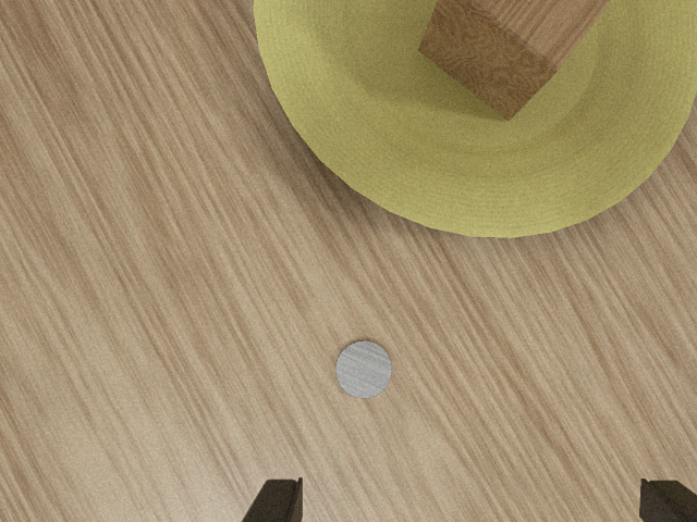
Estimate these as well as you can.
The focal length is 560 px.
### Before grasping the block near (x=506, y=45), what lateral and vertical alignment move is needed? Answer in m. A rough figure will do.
0.03 m to the right, 0.12 m up

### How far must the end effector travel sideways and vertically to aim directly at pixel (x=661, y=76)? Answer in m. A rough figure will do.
0.10 m to the right, 0.12 m up

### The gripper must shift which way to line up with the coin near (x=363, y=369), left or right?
left

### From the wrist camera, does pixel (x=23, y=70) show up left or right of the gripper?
left

